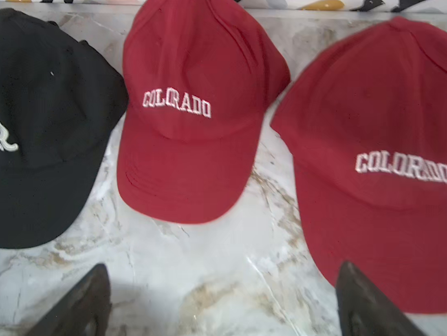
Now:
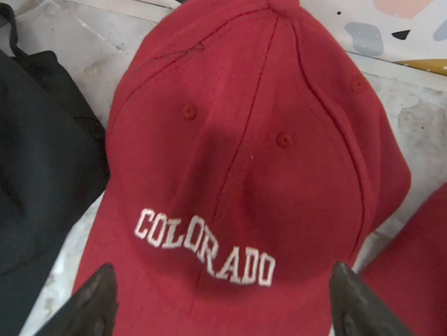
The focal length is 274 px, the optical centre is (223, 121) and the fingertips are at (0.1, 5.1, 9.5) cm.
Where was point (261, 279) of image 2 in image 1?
[204, 113]
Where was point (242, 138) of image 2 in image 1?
[184, 48]
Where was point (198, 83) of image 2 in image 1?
[160, 27]
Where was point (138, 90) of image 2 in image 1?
[134, 38]
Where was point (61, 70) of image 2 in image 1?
[93, 49]
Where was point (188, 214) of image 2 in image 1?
[165, 87]
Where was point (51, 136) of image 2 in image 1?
[96, 71]
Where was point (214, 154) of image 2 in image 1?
[172, 57]
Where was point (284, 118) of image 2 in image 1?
[202, 34]
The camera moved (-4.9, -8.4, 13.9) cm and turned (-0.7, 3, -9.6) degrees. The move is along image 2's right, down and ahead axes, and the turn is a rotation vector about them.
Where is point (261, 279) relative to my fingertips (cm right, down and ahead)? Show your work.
Same point in image 1: (204, 113)
Lens distortion: small
With the camera's turn undone = (204, 113) rotated by (0.7, -3, 9.6) degrees = (191, 105)
Disparity in y = 105 − 279 = -174 px
Pixels from centre = 105 − 121 = -16 px
Depth = (focal length × move down − pixels from centre × move ahead) ÷ disparity = (274 × (-8.4) − (-16) × 13.9) ÷ (-174) = (-2301.6 − (-222.4)) ÷ (-174) = -2079.2 ÷ (-174) = 11.9 cm
Right of the camera ≈ 1.6 cm
Down from the camera ≈ 6.3 cm
From the fingertips = (right, down, depth) − fingertips = (1.6, 6.3, 11.9) − (0.1, 5.1, 9.5) = (1.5, 1.2, 2.4) cm
Would closing now pinch that exact spot? no
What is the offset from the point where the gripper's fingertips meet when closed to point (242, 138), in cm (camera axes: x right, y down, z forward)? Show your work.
Same point in image 1: (184, 48)
Lens distortion: small, but non-square pixels can throw off triangulation
Estimated depth ≈ 12.3 cm
Right of the camera = (x − centre x) × depth ÷ focal length = (242 − 223) × 12.3 ÷ 274 = 0.9 cm
Down from the camera = (y − centre y) × depth ÷ focal length = (138 − 121) × 12.3 ÷ 274 = 0.8 cm
From the fingertips = (right, down, depth) − fingertips = (0.9, 0.8, 12.3) − (0.1, 5.1, 9.5) = (0.8, -4.3, 2.8) cm
Would closing now pinch that exact spot? no
